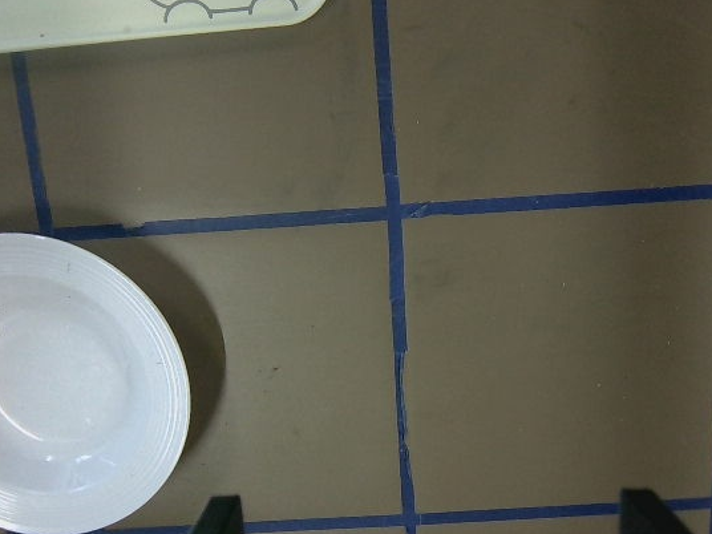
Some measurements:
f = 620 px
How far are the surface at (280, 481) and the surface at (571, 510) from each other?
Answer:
about 22.7 centimeters
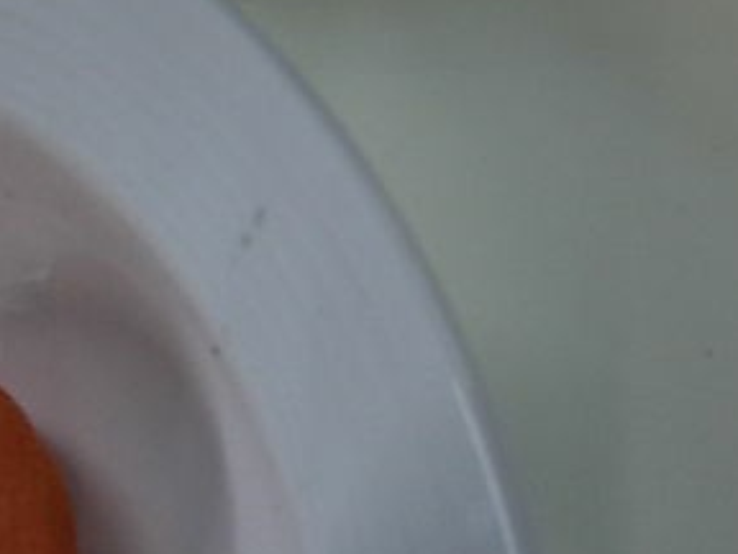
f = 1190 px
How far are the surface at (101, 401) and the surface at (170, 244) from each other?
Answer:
about 5.3 centimeters
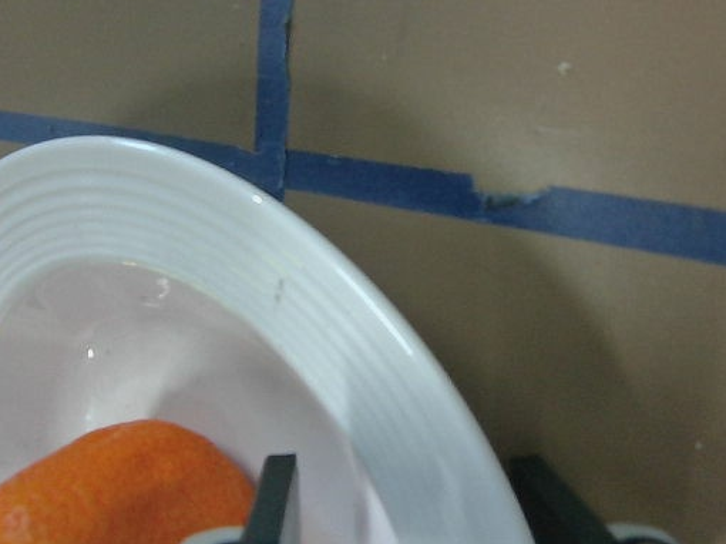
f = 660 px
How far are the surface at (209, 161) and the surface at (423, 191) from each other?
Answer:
about 6.4 centimeters
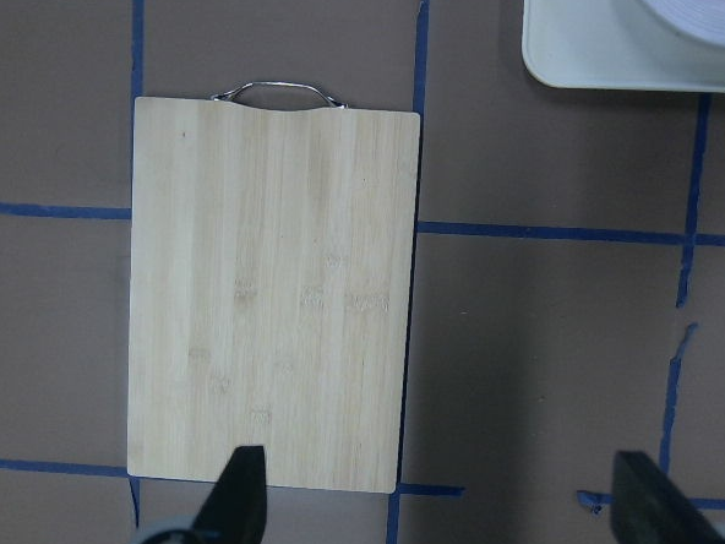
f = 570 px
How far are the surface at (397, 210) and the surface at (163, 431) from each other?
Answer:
about 28.6 centimeters
